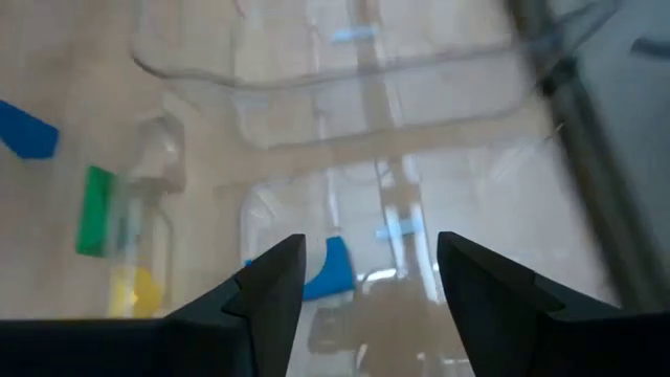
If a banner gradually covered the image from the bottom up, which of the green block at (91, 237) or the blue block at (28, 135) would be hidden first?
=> The green block
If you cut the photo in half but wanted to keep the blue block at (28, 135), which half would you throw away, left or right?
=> Right
